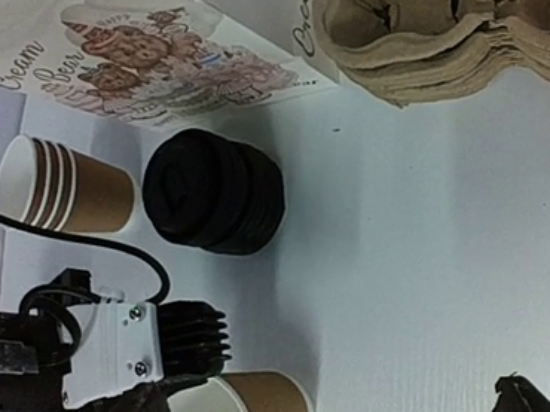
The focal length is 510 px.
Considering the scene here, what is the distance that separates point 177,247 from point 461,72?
0.311 m

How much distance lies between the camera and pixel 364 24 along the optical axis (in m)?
0.293

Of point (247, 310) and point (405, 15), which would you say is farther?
point (247, 310)

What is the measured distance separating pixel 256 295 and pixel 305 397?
92mm

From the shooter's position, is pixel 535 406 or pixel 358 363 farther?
pixel 358 363

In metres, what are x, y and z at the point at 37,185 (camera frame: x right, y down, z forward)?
(-0.203, -0.014, 0.407)

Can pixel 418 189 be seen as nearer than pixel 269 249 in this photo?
Yes

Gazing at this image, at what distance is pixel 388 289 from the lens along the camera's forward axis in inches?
13.62

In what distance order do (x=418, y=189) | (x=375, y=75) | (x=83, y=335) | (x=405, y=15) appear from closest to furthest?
(x=83, y=335), (x=375, y=75), (x=405, y=15), (x=418, y=189)

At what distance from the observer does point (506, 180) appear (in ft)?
1.001

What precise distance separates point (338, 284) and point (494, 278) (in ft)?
0.376

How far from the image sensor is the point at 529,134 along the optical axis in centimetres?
29.9

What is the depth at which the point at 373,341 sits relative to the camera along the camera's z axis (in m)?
0.347

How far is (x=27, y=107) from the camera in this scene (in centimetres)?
72.1

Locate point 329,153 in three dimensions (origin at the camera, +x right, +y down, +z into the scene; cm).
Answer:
(4.2, -4.0, 38.9)

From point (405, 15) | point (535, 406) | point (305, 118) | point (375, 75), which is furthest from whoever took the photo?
point (305, 118)

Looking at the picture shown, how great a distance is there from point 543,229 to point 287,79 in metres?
0.214

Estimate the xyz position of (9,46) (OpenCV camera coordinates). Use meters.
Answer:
(-0.184, -0.102, 0.306)

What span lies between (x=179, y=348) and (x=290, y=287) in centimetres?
18.9

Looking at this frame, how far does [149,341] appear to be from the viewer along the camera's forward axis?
0.213m

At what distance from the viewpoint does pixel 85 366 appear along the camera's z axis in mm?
242

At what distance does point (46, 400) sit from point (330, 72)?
30.0cm

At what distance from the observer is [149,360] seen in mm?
211
